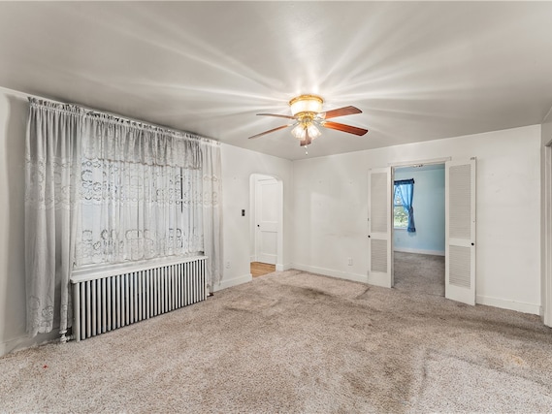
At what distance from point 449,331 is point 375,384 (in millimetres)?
1434

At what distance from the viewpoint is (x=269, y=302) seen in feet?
12.5

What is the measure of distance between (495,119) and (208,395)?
4.13m

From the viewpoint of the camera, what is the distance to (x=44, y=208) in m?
2.53

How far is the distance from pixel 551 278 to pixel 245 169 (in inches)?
171

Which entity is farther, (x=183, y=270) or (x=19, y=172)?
(x=183, y=270)

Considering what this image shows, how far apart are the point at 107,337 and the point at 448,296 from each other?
4434mm

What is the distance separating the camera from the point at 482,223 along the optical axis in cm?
377

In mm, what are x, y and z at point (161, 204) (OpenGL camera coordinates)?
(-1489, 37, -3526)

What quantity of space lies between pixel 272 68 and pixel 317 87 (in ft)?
1.66

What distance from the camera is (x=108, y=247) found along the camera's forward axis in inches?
120

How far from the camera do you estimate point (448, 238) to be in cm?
400

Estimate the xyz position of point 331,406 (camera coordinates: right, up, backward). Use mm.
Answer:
(366, -1322, -1780)

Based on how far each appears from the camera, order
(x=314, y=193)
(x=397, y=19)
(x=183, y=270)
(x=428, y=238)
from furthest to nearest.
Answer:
(x=428, y=238) > (x=314, y=193) > (x=183, y=270) > (x=397, y=19)

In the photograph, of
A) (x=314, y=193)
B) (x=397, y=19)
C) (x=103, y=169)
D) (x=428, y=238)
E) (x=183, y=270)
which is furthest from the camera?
(x=428, y=238)

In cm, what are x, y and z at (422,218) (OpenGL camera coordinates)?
(428, -34, -784)

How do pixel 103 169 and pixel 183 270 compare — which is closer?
pixel 103 169

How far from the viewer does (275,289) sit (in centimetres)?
440

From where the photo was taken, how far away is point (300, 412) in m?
1.73

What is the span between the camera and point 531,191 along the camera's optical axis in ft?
11.3

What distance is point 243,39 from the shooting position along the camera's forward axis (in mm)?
1712

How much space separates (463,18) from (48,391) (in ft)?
11.9

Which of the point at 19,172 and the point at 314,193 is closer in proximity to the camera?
the point at 19,172
